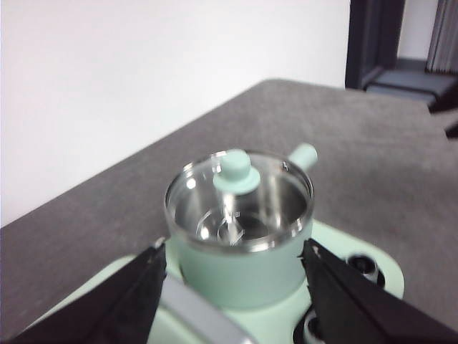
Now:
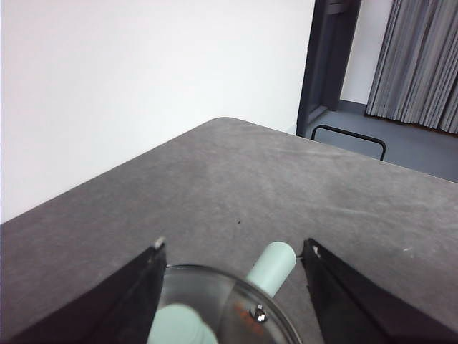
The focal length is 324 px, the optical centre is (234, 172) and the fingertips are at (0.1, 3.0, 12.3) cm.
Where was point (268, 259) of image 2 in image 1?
[299, 150]
